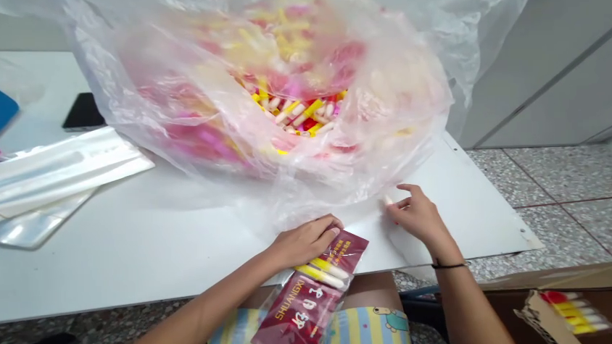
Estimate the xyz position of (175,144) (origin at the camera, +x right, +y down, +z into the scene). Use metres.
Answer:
(-0.162, -0.043, 0.303)

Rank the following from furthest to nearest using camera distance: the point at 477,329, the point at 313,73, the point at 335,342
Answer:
the point at 313,73 → the point at 335,342 → the point at 477,329

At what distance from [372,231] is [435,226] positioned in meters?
0.107

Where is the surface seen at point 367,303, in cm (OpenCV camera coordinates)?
(10.8, 30.3, 34.6)

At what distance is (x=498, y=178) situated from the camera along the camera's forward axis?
145.4 cm

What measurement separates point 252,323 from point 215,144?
14.67 inches

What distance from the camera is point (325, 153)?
1.190ft

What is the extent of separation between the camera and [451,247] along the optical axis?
26.0cm

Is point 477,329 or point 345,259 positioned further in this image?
point 345,259

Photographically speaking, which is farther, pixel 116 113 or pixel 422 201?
pixel 422 201

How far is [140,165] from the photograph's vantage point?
431 mm

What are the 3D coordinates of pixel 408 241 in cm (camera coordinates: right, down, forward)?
(17.1, 15.3, 35.3)

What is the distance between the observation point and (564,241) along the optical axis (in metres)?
1.165

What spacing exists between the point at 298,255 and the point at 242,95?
1.010 ft

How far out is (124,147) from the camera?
43.2 cm

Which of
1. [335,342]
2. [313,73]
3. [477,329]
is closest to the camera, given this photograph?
[477,329]

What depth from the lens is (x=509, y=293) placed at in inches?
12.18

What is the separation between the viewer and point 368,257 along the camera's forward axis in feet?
1.060

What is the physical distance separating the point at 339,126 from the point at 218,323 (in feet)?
1.239

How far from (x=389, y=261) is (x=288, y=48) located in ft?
1.829

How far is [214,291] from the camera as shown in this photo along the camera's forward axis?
0.786 ft

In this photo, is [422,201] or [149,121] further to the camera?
[422,201]

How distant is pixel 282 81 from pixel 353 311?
546 mm
